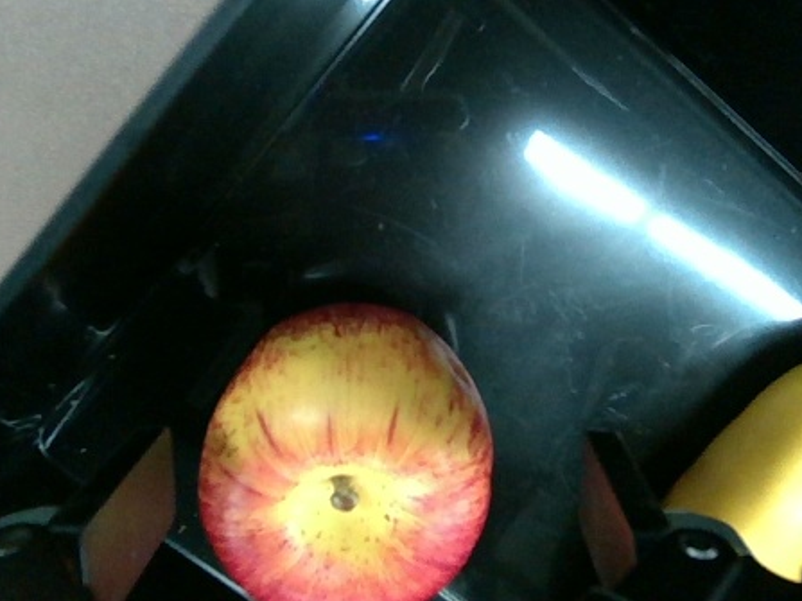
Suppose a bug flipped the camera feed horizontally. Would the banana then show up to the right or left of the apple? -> left
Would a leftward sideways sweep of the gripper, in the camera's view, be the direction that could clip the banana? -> no
